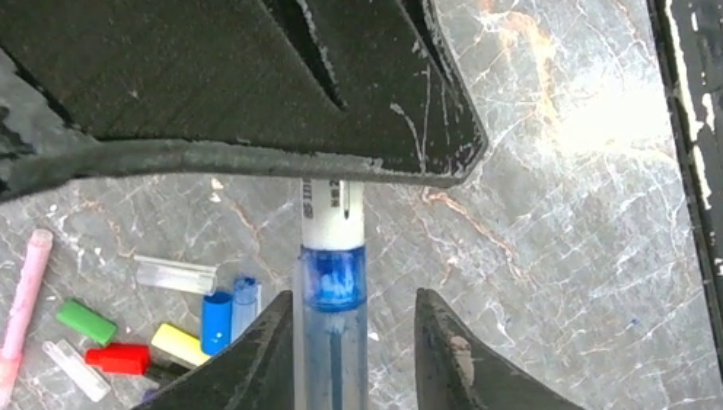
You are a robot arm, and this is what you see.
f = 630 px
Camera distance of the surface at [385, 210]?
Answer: About 30.5cm
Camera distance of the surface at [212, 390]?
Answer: About 8.8cm
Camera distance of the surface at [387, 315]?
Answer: About 32.2cm
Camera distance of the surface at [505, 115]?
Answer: About 28.4cm
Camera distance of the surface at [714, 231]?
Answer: About 28.6cm
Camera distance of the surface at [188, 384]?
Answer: About 9.1cm
